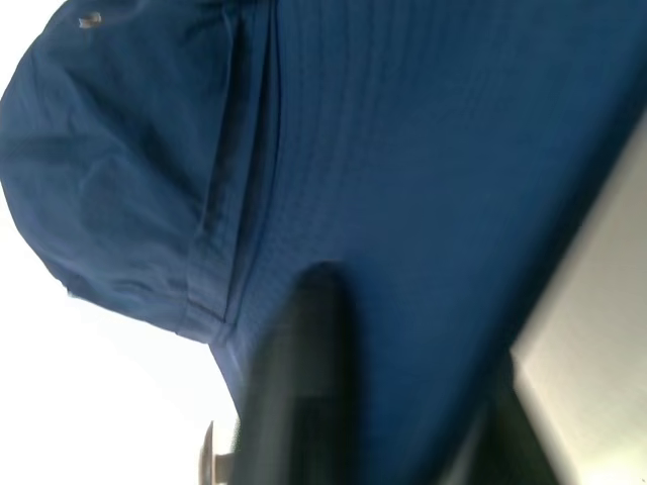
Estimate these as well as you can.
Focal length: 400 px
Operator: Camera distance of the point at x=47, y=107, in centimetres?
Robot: Depth: 15.2 centimetres.
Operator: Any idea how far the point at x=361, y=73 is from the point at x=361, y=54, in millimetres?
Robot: Looks like 5 millimetres.
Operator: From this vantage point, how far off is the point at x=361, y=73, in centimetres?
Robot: Roughly 9.9 centimetres.
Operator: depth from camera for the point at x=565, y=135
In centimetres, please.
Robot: It's 8.6 centimetres away.
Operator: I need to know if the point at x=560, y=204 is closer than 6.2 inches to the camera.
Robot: Yep.
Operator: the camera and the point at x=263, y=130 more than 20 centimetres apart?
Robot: Nope.
